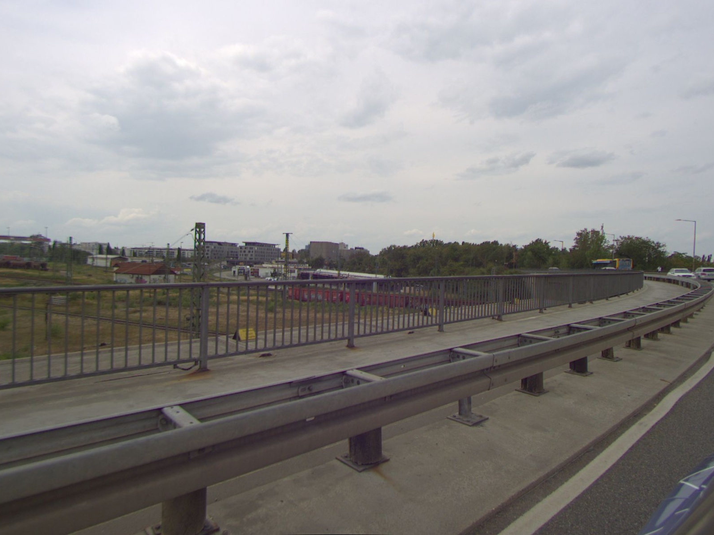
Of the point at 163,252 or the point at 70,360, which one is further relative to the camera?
the point at 70,360

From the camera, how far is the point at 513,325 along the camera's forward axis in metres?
9.24

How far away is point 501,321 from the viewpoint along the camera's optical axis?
9.61 m

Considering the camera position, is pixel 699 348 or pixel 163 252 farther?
pixel 163 252

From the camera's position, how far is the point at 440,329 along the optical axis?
845 cm

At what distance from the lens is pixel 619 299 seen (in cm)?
1665

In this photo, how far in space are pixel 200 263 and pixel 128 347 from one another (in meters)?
26.0

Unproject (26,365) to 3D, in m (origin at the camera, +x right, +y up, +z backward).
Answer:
(-23.65, -6.77, -30.83)

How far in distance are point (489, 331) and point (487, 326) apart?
51 centimetres

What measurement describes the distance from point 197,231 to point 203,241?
1.95 feet

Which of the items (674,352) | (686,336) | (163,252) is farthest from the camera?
(163,252)

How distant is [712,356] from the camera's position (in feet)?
24.8

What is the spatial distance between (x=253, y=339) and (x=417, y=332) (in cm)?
4570

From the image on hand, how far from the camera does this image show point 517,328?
352 inches

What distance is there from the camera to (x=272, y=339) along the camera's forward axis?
5203cm

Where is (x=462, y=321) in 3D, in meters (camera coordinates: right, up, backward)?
(2.20, -1.10, -9.44)

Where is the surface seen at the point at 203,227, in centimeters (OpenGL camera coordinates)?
(-811, 203, -2308)

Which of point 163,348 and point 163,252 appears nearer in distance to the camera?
point 163,252

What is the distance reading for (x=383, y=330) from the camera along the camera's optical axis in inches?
313

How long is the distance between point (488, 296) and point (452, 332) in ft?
6.20

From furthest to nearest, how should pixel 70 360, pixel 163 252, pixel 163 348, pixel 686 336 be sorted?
1. pixel 163 348
2. pixel 70 360
3. pixel 163 252
4. pixel 686 336

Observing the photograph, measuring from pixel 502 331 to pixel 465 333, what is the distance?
0.94m

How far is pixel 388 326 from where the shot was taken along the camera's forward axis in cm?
847
